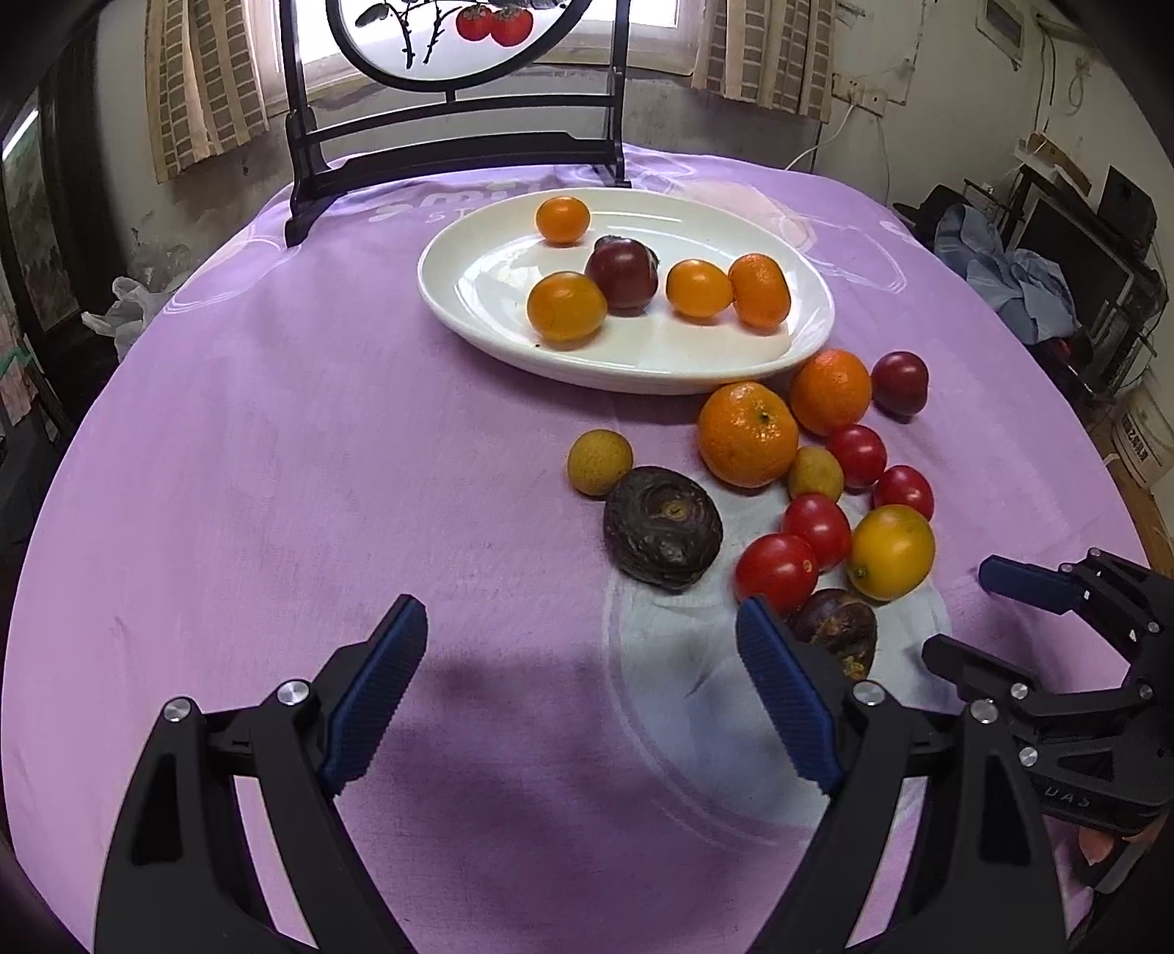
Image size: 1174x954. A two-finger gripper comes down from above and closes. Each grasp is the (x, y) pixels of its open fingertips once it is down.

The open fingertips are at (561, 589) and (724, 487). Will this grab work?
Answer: No

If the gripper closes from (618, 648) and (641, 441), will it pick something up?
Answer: No

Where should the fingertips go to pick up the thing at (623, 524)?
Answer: [[551, 498], [764, 569]]

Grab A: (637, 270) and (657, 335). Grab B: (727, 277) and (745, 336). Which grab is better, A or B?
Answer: B

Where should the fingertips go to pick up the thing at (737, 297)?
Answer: [[652, 272], [721, 346]]

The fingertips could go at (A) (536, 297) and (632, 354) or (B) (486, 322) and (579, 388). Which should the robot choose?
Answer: A

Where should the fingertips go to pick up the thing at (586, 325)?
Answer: [[514, 331], [619, 330]]

